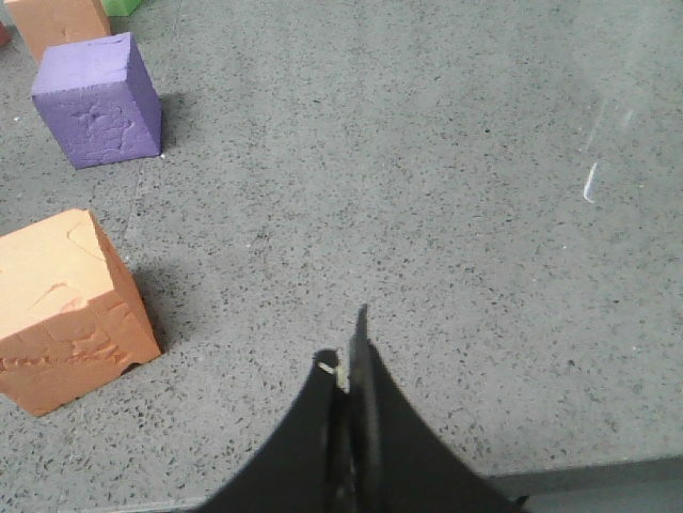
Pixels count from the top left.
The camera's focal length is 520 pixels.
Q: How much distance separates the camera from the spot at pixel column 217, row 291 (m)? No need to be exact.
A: 0.29
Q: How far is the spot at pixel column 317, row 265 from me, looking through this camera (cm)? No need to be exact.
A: 30
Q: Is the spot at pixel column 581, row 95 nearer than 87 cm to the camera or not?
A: yes
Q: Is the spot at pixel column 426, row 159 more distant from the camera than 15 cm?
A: yes
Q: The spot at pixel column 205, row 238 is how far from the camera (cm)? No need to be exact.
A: 31
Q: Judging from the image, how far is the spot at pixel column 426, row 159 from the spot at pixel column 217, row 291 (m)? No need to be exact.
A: 0.16
